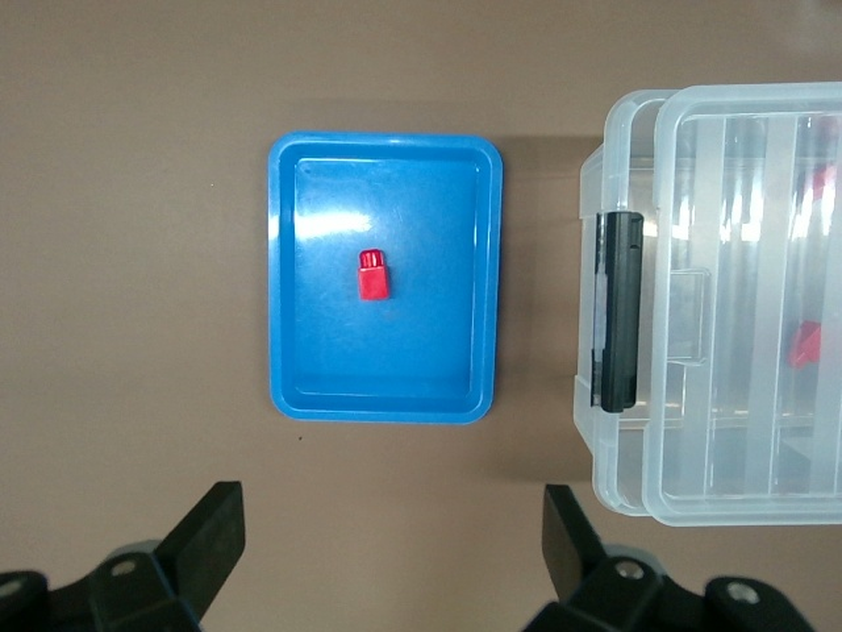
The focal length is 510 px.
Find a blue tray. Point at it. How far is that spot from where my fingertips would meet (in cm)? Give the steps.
Where the fingertips would meet: pixel (393, 514), depth ≈ 16.4 cm
Blue tray: pixel (408, 356), depth ≈ 62.6 cm
Ahead = object depth − fingertip depth = 62.6 − 16.4 = 46.2 cm
Right of the fingertips ≈ -1.0 cm
Down from the fingertips ≈ -2.0 cm
Total distance = √(ahead² + right² + down²) = √(46.2² + (-1.0)² + (-2.0)²) = 46.3 cm
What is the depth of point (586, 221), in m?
0.59
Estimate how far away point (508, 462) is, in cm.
64.4
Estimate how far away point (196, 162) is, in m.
0.59
